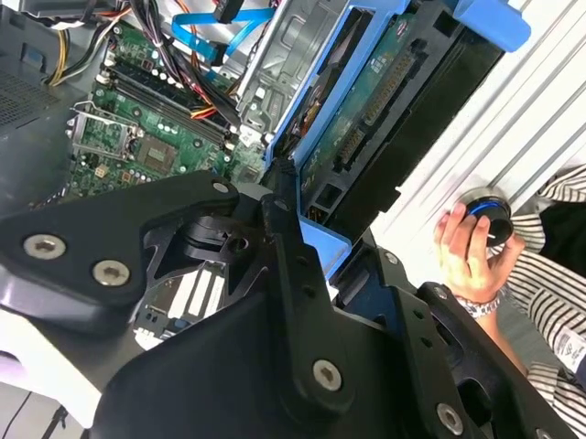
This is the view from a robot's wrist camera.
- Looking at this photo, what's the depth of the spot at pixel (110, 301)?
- Around 0.061 m.
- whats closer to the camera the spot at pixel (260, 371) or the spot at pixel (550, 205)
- The spot at pixel (260, 371) is closer to the camera.
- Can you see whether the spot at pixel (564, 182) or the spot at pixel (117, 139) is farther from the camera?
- The spot at pixel (564, 182), it's more distant.
